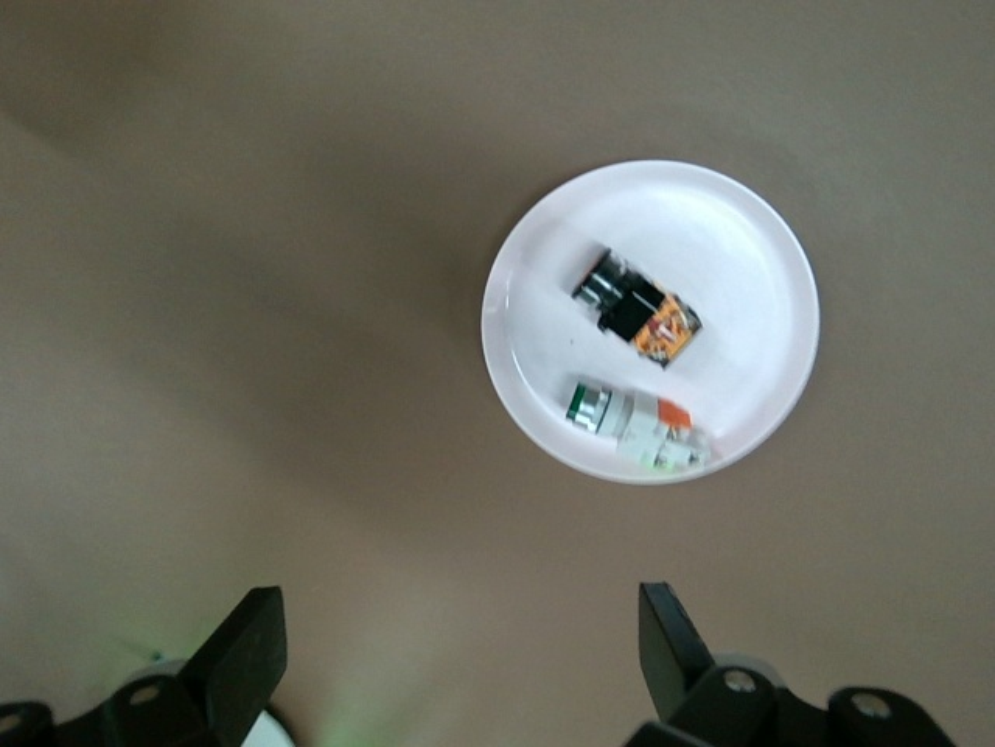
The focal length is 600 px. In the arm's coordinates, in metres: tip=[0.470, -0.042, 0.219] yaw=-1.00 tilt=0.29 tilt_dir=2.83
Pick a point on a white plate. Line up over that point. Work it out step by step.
White plate: pixel (689, 226)
Where the gripper would land: (560, 368)
Error right in the image ≈ 0.069 m
Error up in the image ≈ 0.085 m
Image right, in the arm's axes = (cos(yaw), sin(yaw)) = (cos(-1.00), sin(-1.00)) = (0.540, -0.841)
Image up, in the arm's axes = (-sin(yaw), cos(yaw)) = (0.841, 0.540)
Move = error right × image right + error up × image up = 0.069 × (0.540, -0.841) + 0.085 × (0.841, 0.540) = (0.109, -0.012) m
Target = tip + move = (0.470, -0.042) + (0.109, -0.012) = (0.579, -0.054) m
Length of the move = √(0.109² + (-0.012)²) = 0.110 m
Already lined up (within 0.02 m)? 0.110 ≥ 0.02, so no
